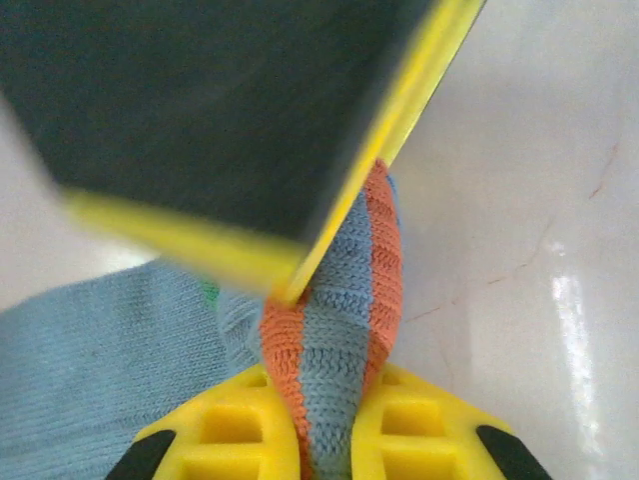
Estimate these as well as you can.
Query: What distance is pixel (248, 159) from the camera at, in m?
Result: About 0.037 meters
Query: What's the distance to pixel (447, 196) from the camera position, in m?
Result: About 0.128 meters
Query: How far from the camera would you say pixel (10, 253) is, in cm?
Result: About 14.6 centimeters
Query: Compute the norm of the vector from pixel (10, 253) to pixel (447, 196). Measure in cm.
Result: About 16.0 centimeters
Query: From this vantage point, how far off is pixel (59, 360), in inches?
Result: About 4.7 inches
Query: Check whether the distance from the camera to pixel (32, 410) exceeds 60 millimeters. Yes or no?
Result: Yes
